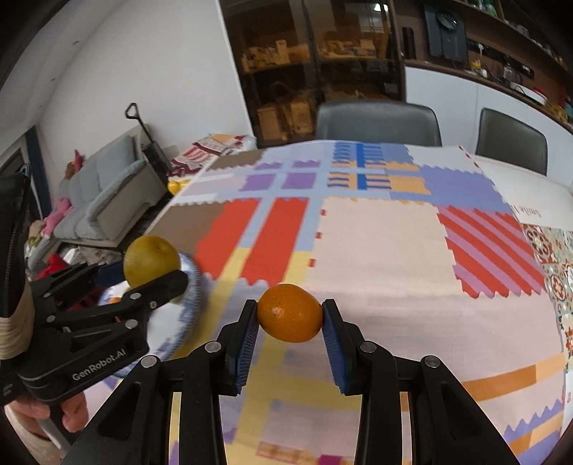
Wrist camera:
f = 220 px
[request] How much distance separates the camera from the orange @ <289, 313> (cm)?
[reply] 10.2 centimeters
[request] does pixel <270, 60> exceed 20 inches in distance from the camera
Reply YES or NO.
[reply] YES
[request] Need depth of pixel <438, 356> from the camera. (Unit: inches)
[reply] 6.3 inches
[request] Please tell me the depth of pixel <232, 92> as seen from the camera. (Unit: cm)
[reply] 123.2 centimeters
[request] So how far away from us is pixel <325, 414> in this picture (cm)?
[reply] 15.0 centimeters
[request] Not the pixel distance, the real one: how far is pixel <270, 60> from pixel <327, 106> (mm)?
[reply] 734 millimeters
